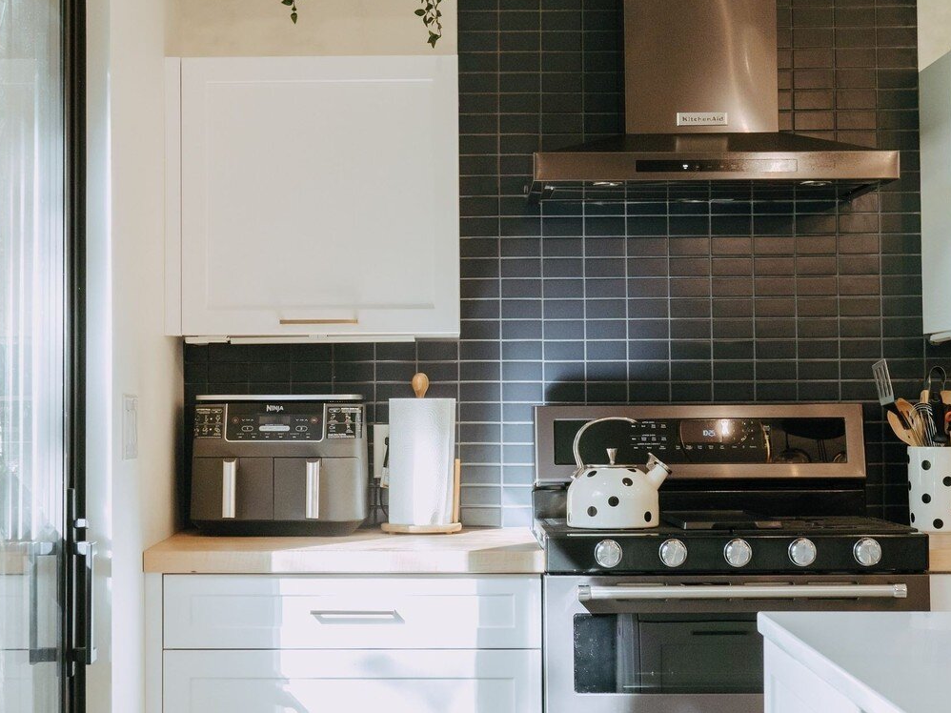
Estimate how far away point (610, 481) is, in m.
3.141
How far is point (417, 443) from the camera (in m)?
3.369
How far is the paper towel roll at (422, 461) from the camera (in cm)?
335.9
